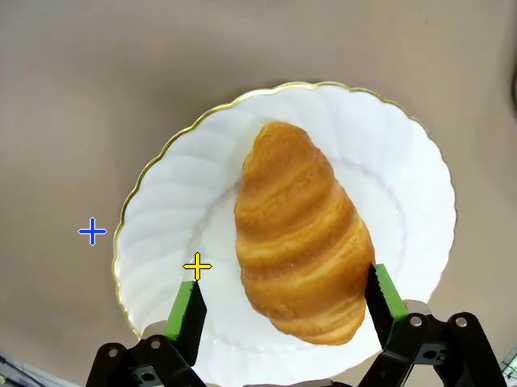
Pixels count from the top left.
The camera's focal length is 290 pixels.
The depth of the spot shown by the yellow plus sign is 164 millimeters.
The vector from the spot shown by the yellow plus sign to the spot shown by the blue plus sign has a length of 66 millimeters.
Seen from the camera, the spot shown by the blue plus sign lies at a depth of 152 millimeters.
